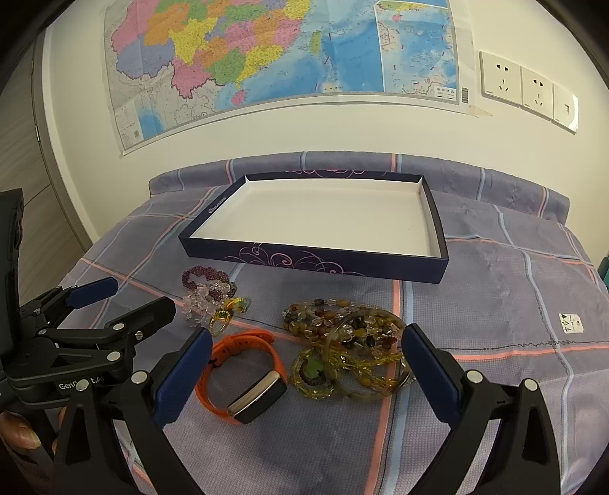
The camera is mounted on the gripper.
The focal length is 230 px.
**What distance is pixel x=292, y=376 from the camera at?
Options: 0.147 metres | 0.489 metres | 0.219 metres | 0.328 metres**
0.147 metres

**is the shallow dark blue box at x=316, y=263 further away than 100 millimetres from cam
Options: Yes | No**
Yes

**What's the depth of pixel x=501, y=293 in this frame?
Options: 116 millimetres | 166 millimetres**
166 millimetres

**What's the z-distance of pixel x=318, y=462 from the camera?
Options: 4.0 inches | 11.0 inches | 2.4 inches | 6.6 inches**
4.0 inches

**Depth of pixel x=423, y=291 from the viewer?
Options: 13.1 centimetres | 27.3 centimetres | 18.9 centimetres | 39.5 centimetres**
18.9 centimetres

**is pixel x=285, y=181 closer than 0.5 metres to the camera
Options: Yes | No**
Yes

